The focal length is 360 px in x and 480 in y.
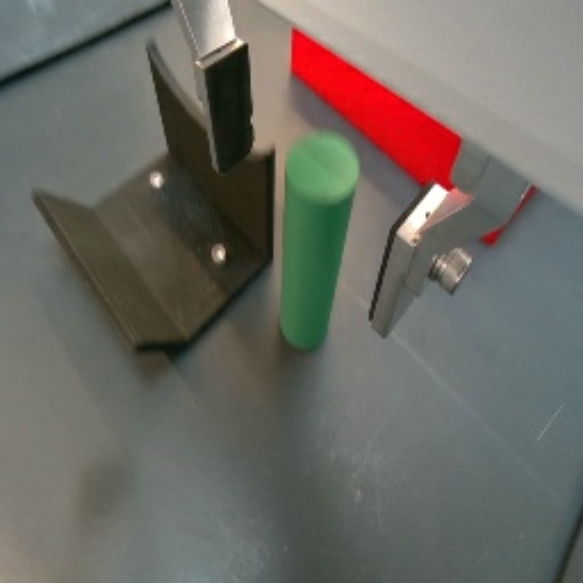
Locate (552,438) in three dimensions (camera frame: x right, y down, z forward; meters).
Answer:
(0.158, 0.065, 0.208)

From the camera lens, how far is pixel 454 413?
21.3cm

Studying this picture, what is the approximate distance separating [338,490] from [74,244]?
0.19 meters

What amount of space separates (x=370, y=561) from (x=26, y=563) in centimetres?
17.0

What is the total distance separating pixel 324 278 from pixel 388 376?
7.6 cm

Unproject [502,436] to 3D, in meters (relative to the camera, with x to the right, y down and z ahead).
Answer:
(0.128, 0.064, 0.208)

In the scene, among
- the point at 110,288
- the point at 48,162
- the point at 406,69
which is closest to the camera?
the point at 406,69

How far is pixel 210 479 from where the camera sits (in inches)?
7.60

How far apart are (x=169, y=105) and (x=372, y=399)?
20.6 cm

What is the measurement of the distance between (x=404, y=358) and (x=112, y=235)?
211 millimetres

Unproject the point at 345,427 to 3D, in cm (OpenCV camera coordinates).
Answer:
(3.5, 6.0, 20.7)

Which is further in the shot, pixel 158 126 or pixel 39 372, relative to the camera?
pixel 158 126

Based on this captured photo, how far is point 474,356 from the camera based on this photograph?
0.23 metres

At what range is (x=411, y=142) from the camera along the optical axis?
0.939 ft

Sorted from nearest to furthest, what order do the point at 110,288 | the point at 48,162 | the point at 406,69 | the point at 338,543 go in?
the point at 406,69 → the point at 338,543 → the point at 110,288 → the point at 48,162

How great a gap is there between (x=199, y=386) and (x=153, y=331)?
1.45 inches

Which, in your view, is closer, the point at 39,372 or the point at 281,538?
the point at 281,538

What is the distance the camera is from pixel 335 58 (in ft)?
1.02

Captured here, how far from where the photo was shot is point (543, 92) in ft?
0.18

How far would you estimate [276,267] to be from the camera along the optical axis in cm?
25.5

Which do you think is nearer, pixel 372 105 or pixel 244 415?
pixel 244 415

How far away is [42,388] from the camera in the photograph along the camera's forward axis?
0.21m

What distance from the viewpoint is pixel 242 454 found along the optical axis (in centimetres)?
19.9
